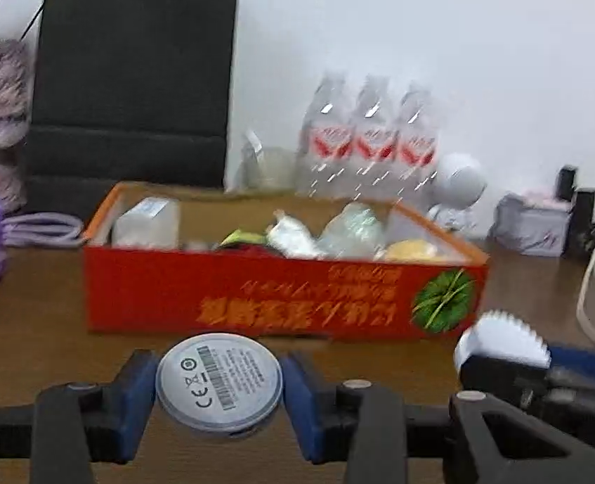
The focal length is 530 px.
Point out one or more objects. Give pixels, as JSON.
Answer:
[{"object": "round grey disc", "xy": [218, 383]}]

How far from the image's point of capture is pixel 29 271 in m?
0.465

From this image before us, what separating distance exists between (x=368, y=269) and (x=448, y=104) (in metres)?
0.470

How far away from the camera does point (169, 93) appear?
602 mm

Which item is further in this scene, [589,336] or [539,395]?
[589,336]

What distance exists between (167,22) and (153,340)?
401 millimetres

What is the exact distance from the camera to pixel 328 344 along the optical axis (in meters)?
0.406

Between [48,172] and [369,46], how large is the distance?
1.577 ft

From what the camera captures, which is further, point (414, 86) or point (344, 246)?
point (414, 86)

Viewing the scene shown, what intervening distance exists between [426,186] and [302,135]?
7.65 inches

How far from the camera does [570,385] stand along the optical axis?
0.135 m

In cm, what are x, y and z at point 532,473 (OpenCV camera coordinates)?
(3.6, 3.4, 6.8)

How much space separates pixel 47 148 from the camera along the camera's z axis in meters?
0.588

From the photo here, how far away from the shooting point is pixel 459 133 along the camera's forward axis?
2.570 ft

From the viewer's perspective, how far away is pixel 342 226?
0.545 m

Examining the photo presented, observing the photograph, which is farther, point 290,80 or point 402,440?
point 290,80

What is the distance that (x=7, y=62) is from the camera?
0.567m

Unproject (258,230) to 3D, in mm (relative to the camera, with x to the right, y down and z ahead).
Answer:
(-45, -13, 602)
